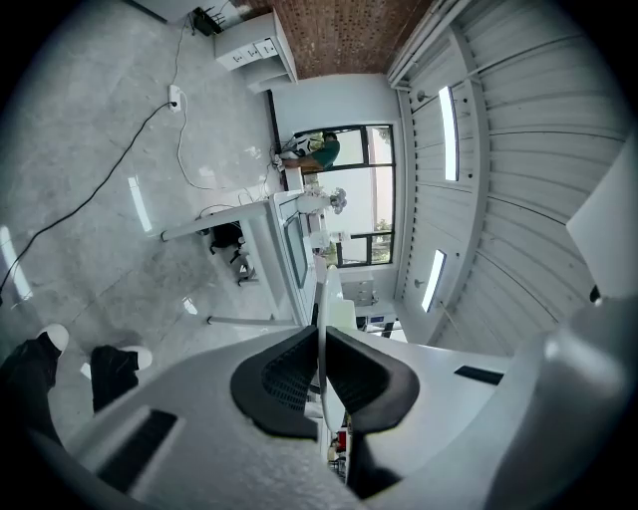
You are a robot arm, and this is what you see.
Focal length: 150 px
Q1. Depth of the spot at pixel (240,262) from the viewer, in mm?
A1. 1502 millimetres

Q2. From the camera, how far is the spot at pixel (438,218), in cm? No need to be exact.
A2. 231 centimetres

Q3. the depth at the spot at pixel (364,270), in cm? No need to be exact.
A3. 413 centimetres

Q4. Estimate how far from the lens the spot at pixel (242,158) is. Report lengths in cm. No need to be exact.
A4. 159 centimetres

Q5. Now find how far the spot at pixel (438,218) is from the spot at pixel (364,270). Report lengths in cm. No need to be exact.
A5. 233 centimetres

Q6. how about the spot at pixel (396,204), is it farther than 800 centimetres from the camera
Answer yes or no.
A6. no

